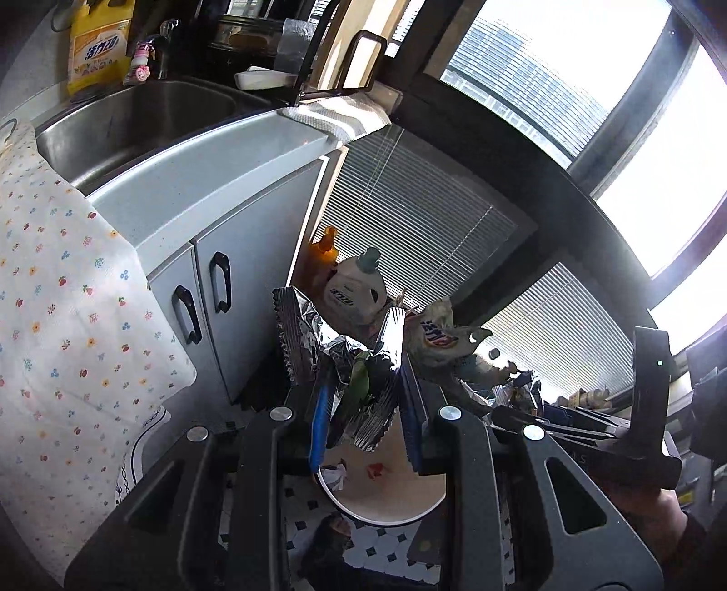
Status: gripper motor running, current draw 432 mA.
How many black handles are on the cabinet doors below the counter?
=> There are two black handles on the cabinet doors.
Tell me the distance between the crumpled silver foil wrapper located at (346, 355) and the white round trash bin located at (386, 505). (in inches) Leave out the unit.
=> 17.0
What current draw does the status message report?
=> The status message reports a current draw of 432 mA.
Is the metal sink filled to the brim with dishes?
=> No, the sink is not filled with dishes.
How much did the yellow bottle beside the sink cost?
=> Can't tell from the photo.
